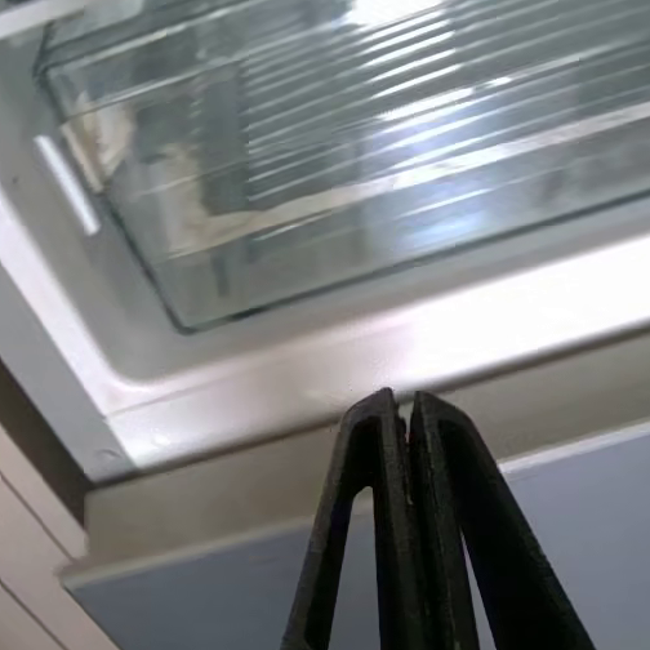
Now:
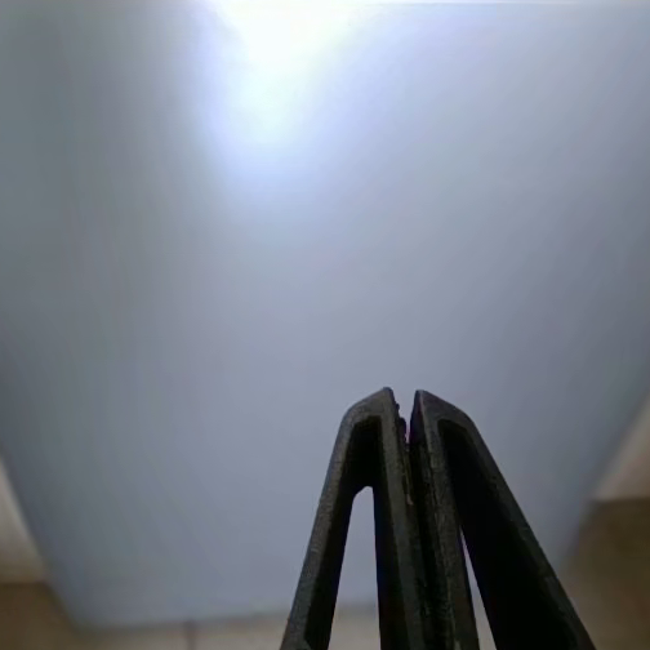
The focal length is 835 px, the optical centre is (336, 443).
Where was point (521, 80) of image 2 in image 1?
out of view
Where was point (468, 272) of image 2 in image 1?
out of view
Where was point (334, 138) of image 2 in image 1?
[634, 549]
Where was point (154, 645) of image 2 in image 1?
out of view
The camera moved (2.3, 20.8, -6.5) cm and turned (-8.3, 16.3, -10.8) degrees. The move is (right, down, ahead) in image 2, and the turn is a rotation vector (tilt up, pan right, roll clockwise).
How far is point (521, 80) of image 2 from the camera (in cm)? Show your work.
Match in image 1: out of view, so can't triangulate
Depth: about 54.1 cm
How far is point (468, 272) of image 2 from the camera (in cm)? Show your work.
Match in image 1: out of view, so can't triangulate
Depth: about 66.5 cm
